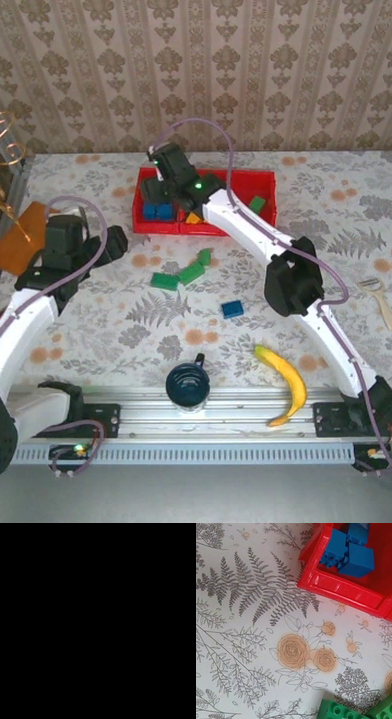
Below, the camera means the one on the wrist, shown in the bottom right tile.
With respect to the fingers, the red tray seen at (346, 594) is located on the right.
Only counting the approach direction, the red tray seen at (346, 594) is forward of the fingertip plane by 18 centimeters.
